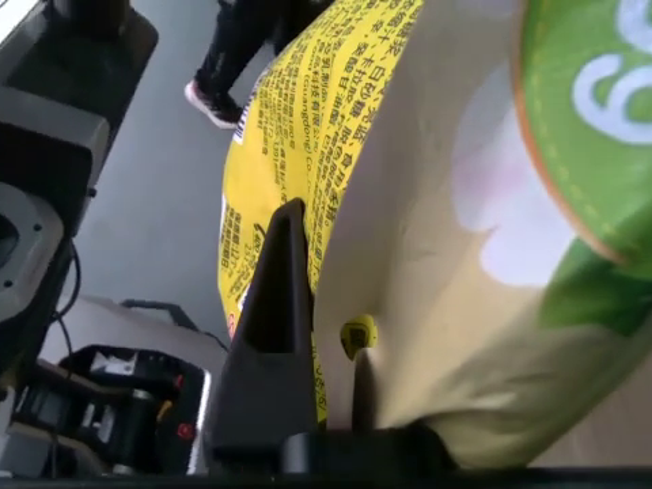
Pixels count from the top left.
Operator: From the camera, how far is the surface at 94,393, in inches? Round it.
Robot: Approximately 33 inches
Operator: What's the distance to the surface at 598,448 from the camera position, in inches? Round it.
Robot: Approximately 18 inches
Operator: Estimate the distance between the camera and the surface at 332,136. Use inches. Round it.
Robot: Approximately 4 inches
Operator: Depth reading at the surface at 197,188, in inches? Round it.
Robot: Approximately 61 inches
